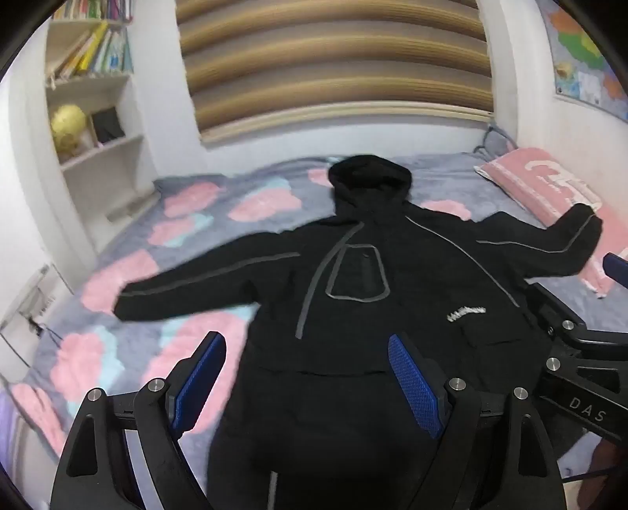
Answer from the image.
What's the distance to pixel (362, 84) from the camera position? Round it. about 73 centimeters
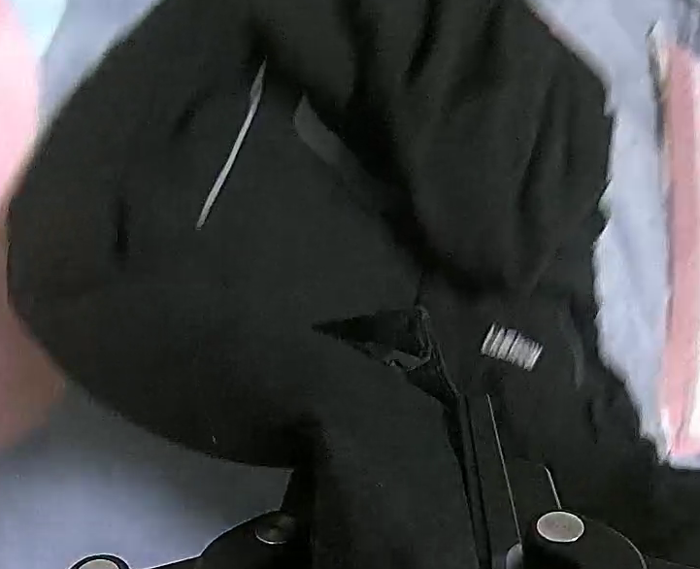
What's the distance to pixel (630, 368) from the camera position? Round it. about 61 centimeters
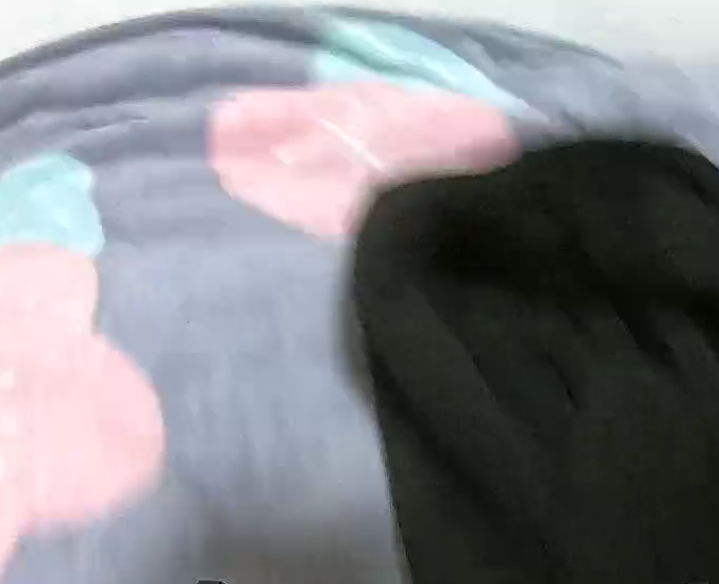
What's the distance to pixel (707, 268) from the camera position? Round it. about 28 centimeters
